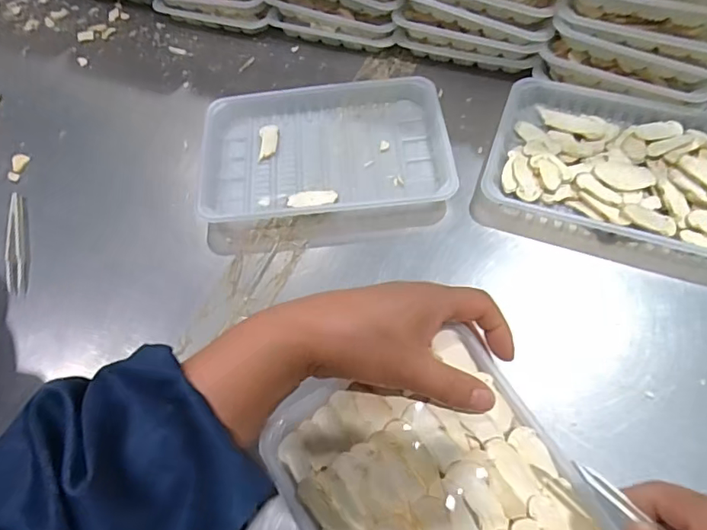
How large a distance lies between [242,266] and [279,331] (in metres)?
0.182

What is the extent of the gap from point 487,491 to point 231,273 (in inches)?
10.49

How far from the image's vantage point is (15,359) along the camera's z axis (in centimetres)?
41.1

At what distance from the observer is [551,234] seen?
1.450 ft

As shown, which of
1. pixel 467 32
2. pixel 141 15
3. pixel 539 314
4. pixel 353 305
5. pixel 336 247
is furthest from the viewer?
pixel 141 15

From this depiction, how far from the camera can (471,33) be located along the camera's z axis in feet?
1.730

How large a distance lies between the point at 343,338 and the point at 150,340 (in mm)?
206

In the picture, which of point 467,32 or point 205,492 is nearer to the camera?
point 205,492

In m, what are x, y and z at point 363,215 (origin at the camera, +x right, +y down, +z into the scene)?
(0.009, -0.045, 0.465)

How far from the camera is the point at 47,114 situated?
1.840 feet

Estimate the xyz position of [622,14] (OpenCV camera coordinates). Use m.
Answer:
(0.239, -0.222, 0.453)

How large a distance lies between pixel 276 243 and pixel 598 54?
1.155 ft

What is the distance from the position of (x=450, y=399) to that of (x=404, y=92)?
344 mm

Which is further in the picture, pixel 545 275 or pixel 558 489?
pixel 545 275

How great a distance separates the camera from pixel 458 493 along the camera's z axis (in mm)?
306

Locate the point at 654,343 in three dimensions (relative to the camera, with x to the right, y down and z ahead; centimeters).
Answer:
(22.8, 6.0, 38.8)

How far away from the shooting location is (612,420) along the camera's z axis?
36.2 cm

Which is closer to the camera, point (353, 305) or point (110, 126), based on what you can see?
point (353, 305)

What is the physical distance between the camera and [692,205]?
44.4 cm

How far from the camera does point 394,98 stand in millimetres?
533

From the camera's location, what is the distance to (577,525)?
0.298 metres

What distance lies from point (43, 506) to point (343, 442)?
17.0cm

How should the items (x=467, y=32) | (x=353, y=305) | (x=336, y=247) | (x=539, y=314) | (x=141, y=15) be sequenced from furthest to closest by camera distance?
(x=141, y=15)
(x=467, y=32)
(x=336, y=247)
(x=539, y=314)
(x=353, y=305)
